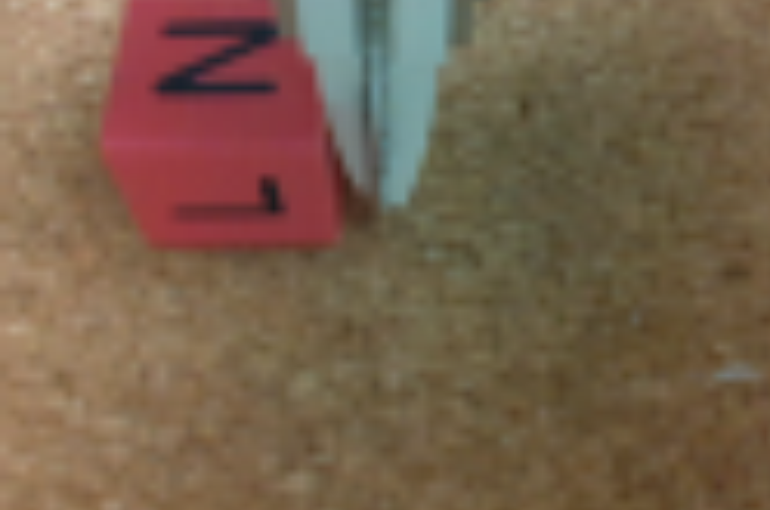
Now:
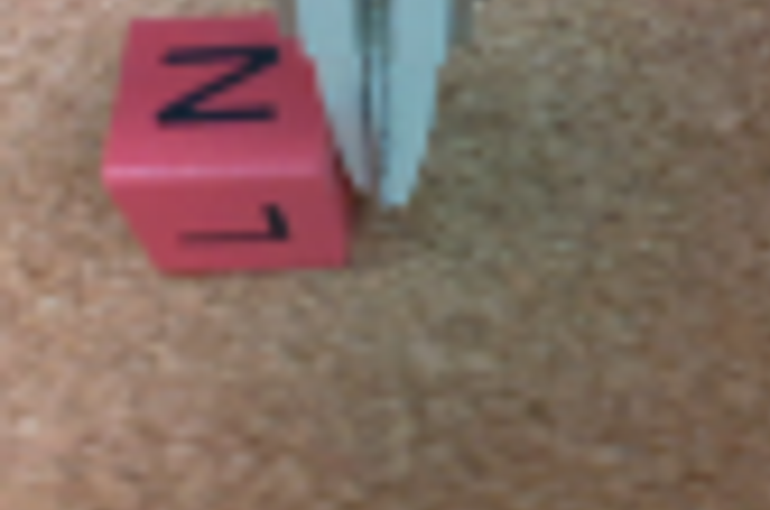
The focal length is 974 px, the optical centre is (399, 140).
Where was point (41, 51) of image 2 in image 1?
out of view
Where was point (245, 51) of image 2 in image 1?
moved
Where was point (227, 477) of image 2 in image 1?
out of view
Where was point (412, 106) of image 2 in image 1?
moved
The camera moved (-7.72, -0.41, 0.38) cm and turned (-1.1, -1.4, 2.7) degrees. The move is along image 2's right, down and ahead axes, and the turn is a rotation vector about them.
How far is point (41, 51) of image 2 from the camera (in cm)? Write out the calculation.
Same point in image 1: out of view, so can't triangulate
Depth ≈ 21.3 cm
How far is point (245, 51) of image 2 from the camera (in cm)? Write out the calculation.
Same point in image 1: it moved, so can't triangulate
Depth ≈ 17.9 cm
